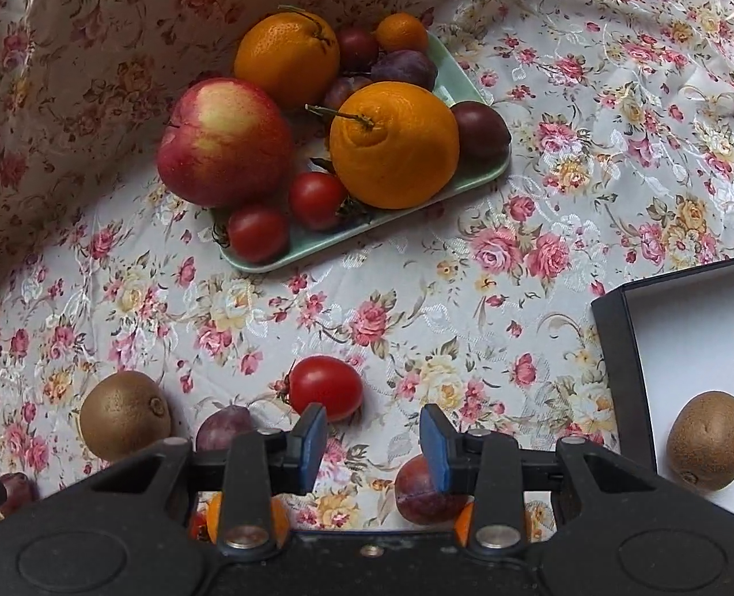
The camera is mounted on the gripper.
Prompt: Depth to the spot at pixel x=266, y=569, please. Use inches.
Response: roughly 1.9 in

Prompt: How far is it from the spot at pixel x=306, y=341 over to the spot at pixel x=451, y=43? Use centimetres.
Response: roughly 23.3 cm

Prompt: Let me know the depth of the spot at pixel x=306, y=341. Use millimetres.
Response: roughly 232 mm

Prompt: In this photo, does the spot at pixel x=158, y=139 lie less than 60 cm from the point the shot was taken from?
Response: yes

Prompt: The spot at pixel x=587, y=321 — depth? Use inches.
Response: roughly 8.5 in

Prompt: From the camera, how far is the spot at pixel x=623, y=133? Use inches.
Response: roughly 9.5 in

